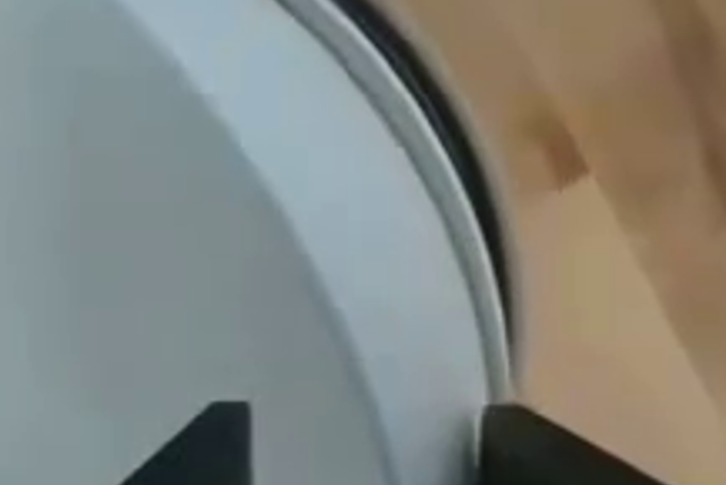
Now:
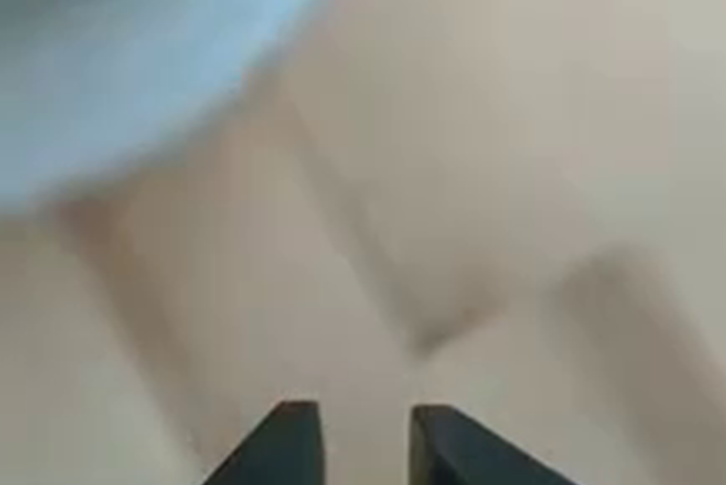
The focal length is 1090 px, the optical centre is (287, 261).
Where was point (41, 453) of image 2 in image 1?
out of view
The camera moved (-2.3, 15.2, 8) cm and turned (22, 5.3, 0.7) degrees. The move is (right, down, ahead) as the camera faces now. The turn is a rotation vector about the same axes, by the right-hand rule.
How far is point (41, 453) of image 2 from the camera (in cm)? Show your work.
In image 1: out of view, so can't triangulate
Depth by eye ~ 18.8 cm
